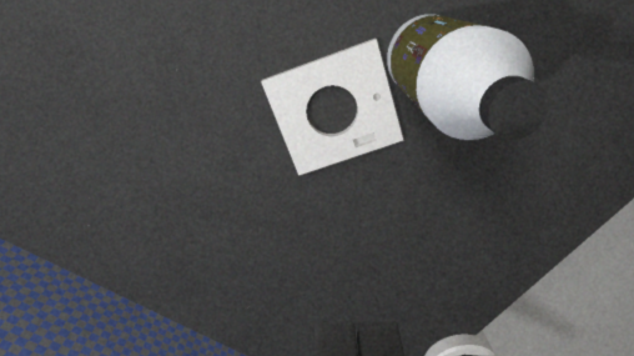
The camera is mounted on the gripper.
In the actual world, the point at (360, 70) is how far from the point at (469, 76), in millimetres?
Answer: 149 millimetres
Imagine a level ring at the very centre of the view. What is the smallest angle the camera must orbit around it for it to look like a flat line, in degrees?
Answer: 66°
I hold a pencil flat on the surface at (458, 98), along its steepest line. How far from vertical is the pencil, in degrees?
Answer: 30°
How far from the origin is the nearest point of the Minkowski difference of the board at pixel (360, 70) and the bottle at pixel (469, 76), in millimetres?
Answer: 4 millimetres
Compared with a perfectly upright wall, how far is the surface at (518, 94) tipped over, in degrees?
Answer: 90°
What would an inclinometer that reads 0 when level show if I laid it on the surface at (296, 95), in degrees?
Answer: 0°
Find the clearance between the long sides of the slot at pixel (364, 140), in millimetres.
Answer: 9 millimetres
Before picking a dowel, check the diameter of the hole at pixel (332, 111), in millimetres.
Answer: 47 millimetres
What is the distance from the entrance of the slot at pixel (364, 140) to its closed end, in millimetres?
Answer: 6 millimetres
